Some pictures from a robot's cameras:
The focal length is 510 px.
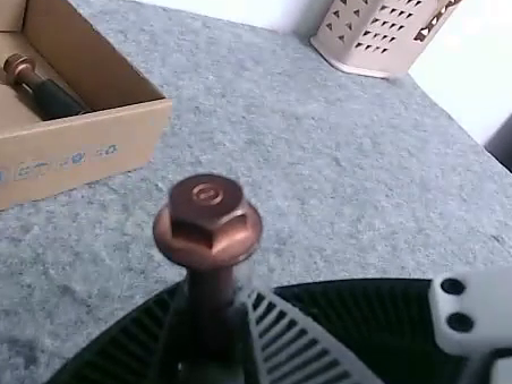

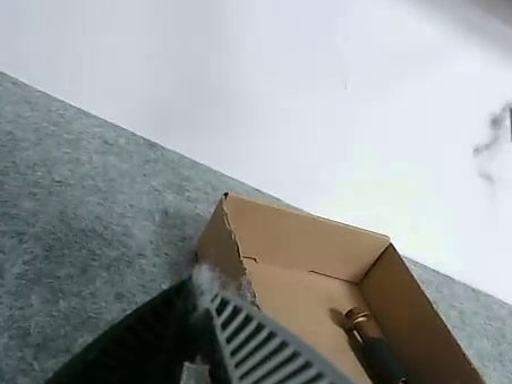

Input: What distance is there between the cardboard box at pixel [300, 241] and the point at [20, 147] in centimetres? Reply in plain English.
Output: That's roughly 21.5 centimetres.
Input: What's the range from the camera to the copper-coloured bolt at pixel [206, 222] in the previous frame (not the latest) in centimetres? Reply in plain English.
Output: It's roughly 9.8 centimetres from the lens.
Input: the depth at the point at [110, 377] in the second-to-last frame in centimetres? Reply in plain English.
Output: Roughly 9.4 centimetres from the viewpoint.
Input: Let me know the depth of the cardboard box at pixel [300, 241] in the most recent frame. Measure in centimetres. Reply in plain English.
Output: It's 38.5 centimetres away.
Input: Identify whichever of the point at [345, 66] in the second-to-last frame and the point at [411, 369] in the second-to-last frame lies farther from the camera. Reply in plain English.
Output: That's the point at [345, 66] in the second-to-last frame.
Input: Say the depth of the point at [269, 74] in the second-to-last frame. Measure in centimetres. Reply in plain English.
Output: 48.1 centimetres or so.
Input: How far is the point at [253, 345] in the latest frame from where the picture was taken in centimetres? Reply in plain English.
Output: Around 10.5 centimetres.
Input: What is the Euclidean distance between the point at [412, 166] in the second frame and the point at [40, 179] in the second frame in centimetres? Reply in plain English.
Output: Looks like 32.5 centimetres.
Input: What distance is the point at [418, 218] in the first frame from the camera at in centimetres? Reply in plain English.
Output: About 41.2 centimetres from the camera.
